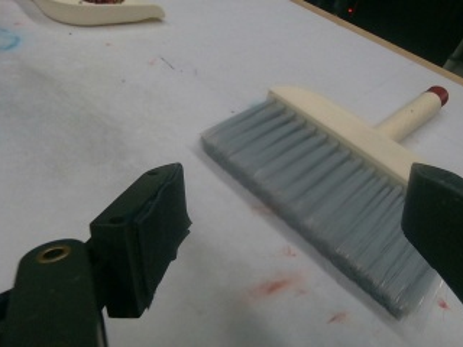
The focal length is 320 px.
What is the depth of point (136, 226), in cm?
6.9
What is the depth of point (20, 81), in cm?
20.7
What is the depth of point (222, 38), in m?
0.33
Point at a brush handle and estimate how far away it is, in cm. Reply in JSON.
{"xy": [418, 112], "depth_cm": 25.9}
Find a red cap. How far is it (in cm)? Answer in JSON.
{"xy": [440, 90], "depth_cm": 29.8}
